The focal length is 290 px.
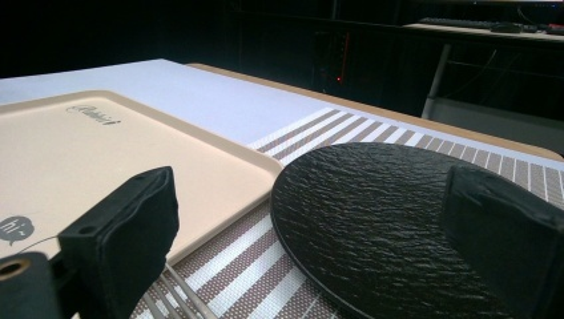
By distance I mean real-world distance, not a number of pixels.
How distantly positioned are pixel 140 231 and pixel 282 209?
0.456 feet

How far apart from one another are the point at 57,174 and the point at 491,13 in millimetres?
1628

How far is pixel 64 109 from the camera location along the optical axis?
390 millimetres

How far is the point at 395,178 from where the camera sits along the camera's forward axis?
26.4 cm

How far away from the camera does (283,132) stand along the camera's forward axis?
0.370 metres

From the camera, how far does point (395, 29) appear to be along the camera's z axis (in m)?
1.135

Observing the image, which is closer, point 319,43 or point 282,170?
point 282,170

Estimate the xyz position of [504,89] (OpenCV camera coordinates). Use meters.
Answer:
(1.074, -0.335, 1.380)

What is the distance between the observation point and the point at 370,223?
0.692 ft

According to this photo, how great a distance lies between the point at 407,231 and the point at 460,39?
1085 millimetres

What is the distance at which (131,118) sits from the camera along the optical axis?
0.375 m

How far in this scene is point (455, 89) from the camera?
59.82 inches

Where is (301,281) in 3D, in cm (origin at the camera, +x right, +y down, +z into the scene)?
(1.2, 7.5, 17.7)

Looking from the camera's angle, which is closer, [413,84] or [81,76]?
[81,76]

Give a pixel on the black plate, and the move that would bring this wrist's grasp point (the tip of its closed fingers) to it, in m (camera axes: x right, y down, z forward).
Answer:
(371,219), offset (0.058, 0.039, 0.103)

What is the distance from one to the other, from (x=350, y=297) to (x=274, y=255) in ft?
0.201

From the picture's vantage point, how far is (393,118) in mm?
450

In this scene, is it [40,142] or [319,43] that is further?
[319,43]
